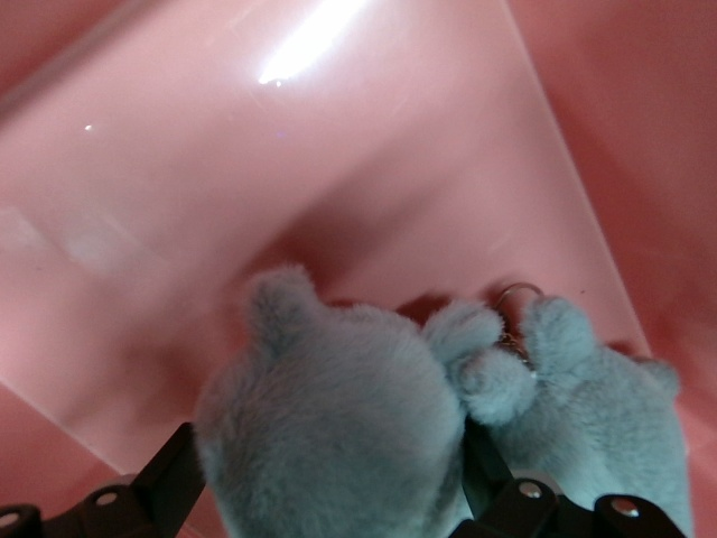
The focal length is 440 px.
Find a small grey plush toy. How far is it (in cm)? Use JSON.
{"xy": [329, 426], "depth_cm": 11.6}
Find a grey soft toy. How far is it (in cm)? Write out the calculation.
Pixel: (588, 419)
Endpoints: (486, 351), (686, 477)
Apparent size = sqrt((686 - 486)^2 + (477 - 351)^2) = 236 px
Real size: about 6.9 cm
Distance = focal length * real size / apparent size = 440 * 6.9 / 236 = 12.9 cm
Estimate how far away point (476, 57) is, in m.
0.139
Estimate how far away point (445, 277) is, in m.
0.168
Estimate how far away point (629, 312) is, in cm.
18.2
